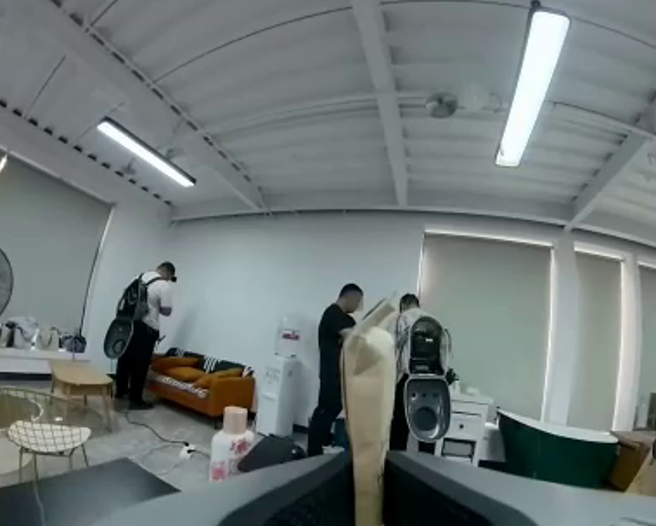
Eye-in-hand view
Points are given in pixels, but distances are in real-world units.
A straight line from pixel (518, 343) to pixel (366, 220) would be 2.4 m long.
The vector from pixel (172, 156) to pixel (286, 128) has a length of 1.6 m.
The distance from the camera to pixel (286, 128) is 2.5 m.
